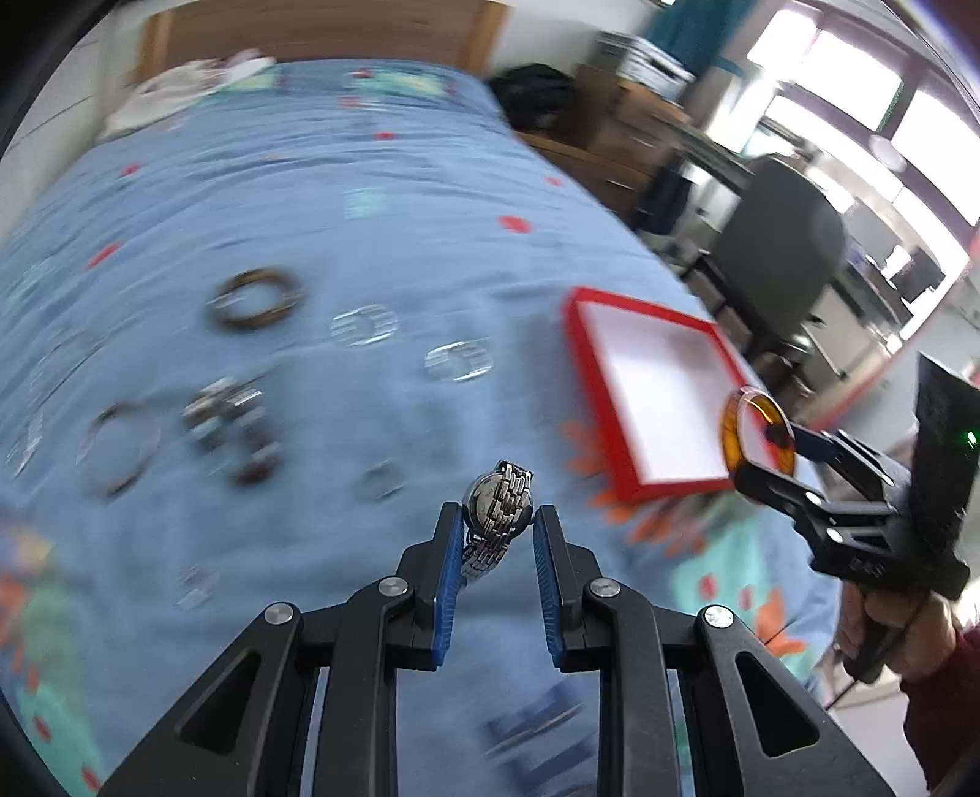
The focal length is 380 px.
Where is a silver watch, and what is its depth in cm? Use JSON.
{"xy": [498, 504], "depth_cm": 11.5}
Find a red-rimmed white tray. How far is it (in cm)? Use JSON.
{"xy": [658, 372], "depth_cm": 36.3}
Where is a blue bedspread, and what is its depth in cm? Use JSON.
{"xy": [383, 181], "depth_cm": 43.3}
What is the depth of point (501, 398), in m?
0.272
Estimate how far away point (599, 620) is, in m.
0.072
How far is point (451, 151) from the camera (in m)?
0.578
